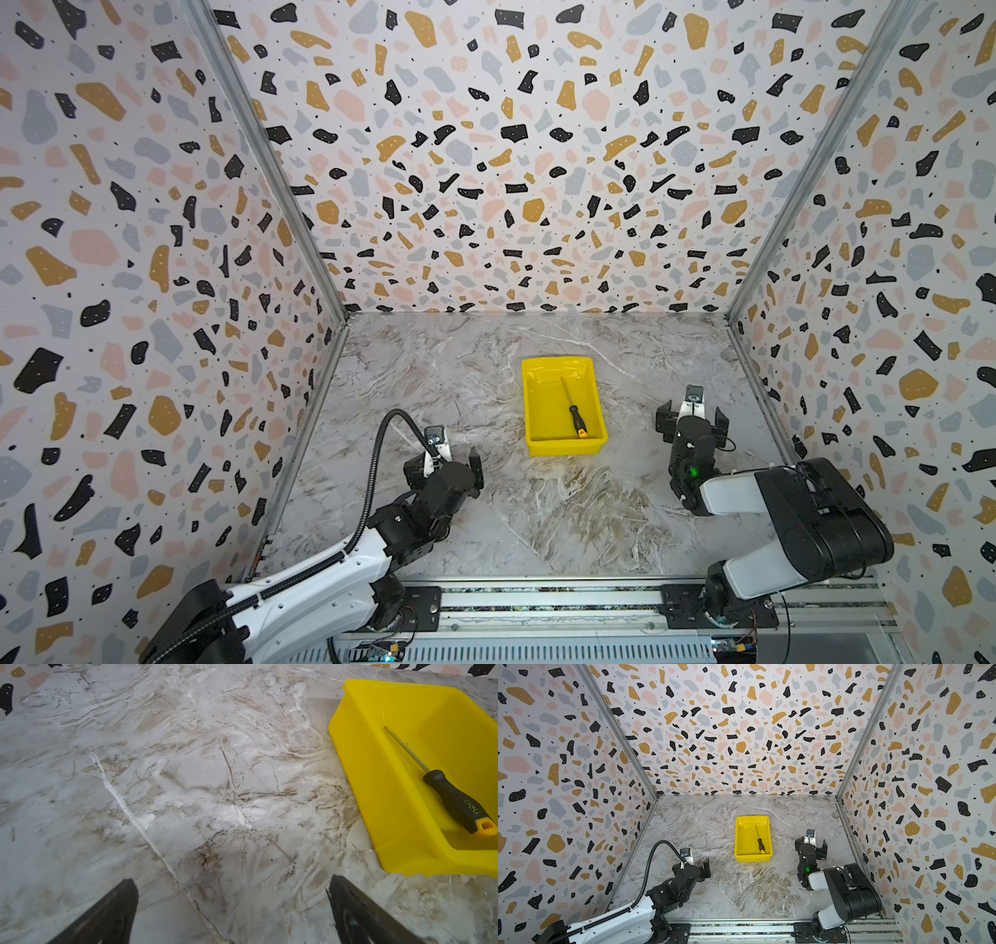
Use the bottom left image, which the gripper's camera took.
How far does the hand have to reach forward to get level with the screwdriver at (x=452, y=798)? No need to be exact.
Along the gripper's pointing direction, the screwdriver at (x=452, y=798) lies ahead of the fingertips by 14 centimetres.
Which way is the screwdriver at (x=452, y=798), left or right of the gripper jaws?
To reach the screwdriver at (x=452, y=798), the hand has to go right.
